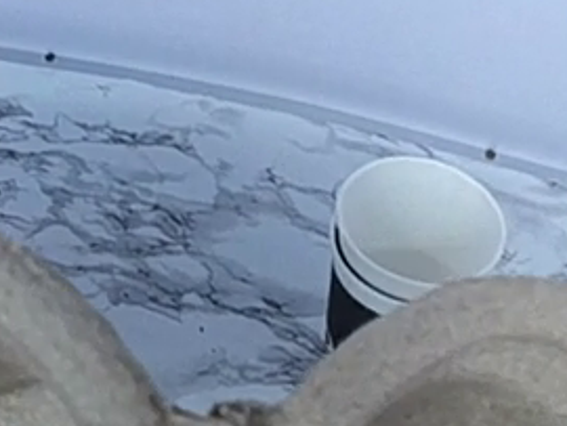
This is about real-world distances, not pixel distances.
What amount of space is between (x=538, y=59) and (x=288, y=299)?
0.28m

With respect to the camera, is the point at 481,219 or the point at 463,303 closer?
the point at 463,303

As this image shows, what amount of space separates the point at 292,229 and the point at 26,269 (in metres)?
0.45

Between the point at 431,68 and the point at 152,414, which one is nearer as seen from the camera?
the point at 152,414

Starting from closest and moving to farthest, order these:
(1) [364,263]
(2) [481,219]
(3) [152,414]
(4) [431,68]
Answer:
(3) [152,414]
(1) [364,263]
(2) [481,219]
(4) [431,68]

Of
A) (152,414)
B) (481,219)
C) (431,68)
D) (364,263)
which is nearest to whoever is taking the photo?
(152,414)

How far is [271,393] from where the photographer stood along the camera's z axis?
16.75 inches

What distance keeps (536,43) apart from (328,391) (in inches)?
20.60

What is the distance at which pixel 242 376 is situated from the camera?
16.95 inches

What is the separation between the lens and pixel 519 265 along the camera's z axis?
51.6 centimetres

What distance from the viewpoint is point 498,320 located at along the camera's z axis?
3.21 inches

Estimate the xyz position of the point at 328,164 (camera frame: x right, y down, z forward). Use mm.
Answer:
(35, -37, 565)

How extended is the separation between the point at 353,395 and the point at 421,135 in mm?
547

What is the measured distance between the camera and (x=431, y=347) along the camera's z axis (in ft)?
0.26

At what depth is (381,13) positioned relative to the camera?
558mm

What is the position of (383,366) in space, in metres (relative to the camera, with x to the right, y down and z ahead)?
(0.011, 0.017, 0.079)

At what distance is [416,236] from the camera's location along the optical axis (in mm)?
374

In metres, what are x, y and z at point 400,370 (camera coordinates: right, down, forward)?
(0.013, 0.017, 0.079)

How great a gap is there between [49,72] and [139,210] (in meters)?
0.19

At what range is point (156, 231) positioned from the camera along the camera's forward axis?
503 millimetres

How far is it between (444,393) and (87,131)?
522 millimetres

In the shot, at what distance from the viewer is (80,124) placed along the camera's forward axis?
0.57 m
